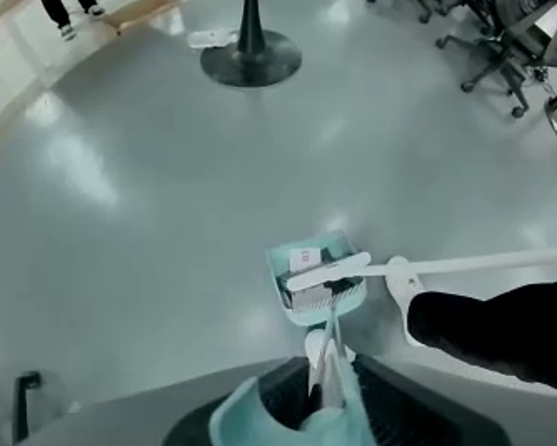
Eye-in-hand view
Input: So how far away from us is the surface at (255, 24) in this picture? A rough figure will do.
Output: 93 cm
Input: If you measured straight from the pan at (312, 259) to the surface at (452, 72) with a ruler, what would you get? A rough figure will do.
Output: 142 cm
Input: Give me the direct distance from the surface at (267, 233) to the surface at (255, 24). A rough figure will do.
Output: 87 cm
Input: Kindly provide the distance between the surface at (411, 77) and the surface at (110, 191). A rough figure will do.
Output: 144 cm
